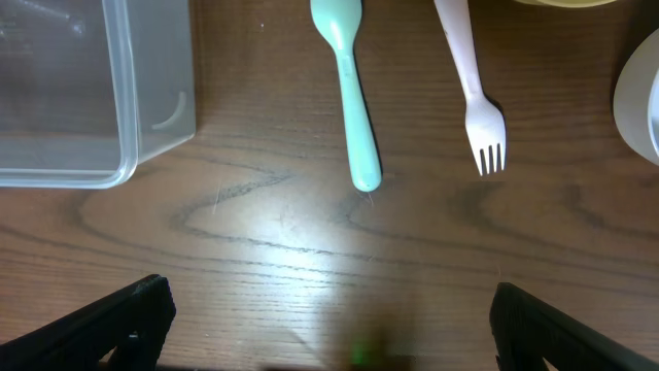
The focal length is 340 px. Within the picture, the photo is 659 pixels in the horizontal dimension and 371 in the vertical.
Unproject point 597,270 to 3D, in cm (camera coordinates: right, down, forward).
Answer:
(21.6, 6.9, 26.4)

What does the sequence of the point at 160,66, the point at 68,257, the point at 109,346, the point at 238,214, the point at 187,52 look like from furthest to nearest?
the point at 68,257, the point at 238,214, the point at 187,52, the point at 160,66, the point at 109,346

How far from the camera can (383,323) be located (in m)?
0.29

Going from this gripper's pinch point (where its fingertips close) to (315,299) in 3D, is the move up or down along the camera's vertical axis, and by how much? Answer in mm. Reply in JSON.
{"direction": "down", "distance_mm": 66}

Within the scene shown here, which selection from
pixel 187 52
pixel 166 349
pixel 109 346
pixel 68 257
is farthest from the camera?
pixel 166 349

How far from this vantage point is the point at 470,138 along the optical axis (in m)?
0.23

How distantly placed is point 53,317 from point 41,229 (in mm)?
95

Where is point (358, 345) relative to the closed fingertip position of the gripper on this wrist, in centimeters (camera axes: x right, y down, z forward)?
(3.0, 11.2, 20.7)

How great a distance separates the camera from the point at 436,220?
263 millimetres

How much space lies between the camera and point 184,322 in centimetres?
31.0

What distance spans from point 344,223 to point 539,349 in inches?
7.79

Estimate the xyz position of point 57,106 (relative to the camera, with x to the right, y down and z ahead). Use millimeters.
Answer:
(-212, -61, 261)

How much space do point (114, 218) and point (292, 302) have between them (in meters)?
0.17

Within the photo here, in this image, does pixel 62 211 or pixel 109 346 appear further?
pixel 62 211

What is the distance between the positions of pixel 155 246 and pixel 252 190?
0.10 meters

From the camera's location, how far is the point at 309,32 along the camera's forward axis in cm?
23.3

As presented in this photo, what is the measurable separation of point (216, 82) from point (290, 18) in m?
0.07

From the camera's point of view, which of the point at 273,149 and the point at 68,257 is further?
the point at 68,257

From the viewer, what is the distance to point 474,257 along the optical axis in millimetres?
269

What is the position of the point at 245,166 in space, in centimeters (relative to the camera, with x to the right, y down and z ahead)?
(-6.4, -1.4, 26.3)

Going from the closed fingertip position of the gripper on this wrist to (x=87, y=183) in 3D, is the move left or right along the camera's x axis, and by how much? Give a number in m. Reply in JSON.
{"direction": "left", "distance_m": 0.123}

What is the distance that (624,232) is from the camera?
0.25 meters

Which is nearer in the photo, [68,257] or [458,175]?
[458,175]

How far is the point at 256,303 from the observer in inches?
11.73

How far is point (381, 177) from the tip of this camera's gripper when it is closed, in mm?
171

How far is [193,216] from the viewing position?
10.98 inches

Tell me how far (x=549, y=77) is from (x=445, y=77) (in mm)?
70
